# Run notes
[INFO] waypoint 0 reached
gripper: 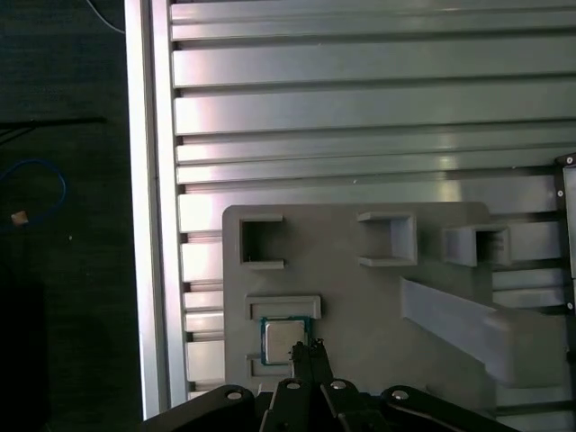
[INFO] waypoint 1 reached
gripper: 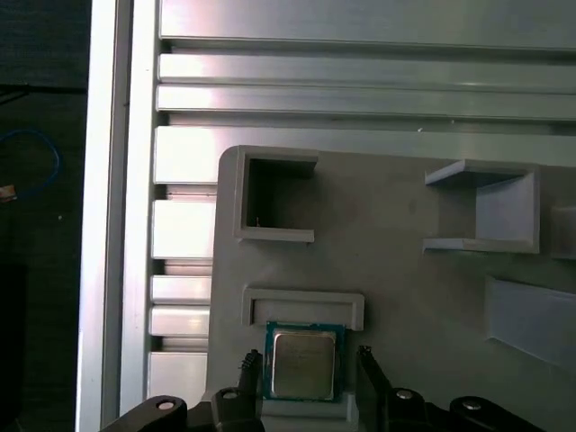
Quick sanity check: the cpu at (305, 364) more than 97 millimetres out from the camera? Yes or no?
yes

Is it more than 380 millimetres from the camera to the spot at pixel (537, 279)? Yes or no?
no

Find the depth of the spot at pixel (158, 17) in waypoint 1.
approximately 194 millimetres

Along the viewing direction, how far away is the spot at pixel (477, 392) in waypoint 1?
approximately 182 millimetres

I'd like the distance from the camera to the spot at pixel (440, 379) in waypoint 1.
approximately 182 millimetres

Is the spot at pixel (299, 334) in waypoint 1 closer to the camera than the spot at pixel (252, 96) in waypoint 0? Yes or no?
yes

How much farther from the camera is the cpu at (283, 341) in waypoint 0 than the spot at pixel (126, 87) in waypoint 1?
75 millimetres

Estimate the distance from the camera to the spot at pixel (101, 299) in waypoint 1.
approximately 186 millimetres

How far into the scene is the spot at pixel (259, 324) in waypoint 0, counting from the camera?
approximately 280 millimetres

